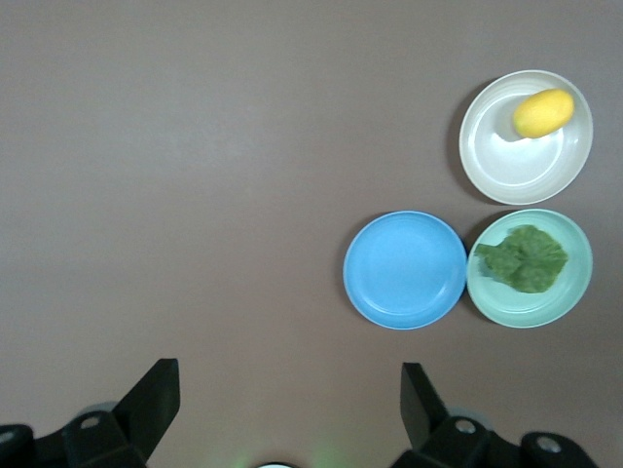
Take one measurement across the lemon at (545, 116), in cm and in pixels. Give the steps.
True size ≈ 5.8 cm
Edges: (534, 94), (552, 130)
Size in the image = √((552 - 534)² + (130 - 94)²) = 40 px
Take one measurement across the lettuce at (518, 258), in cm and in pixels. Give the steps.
True size ≈ 10.2 cm
Edges: (504, 282), (537, 228)
Size in the image = √((537 - 504)² + (282 - 228)²) = 63 px
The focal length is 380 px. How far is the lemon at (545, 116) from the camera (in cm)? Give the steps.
Depth = focal length × true size / size in the image = 380 × 5.8 / 40 = 55.1 cm
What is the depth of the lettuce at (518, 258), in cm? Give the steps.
Depth = focal length × true size / size in the image = 380 × 10.2 / 63 = 61.5 cm
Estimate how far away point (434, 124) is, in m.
0.592
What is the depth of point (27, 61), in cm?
59.1
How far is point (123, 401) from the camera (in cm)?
11.6
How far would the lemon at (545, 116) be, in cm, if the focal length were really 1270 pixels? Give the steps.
Depth = focal length × true size / size in the image = 1270 × 5.8 / 40 = 184.2 cm
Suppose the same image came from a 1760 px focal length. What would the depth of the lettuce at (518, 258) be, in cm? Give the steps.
Depth = focal length × true size / size in the image = 1760 × 10.2 / 63 = 285.0 cm
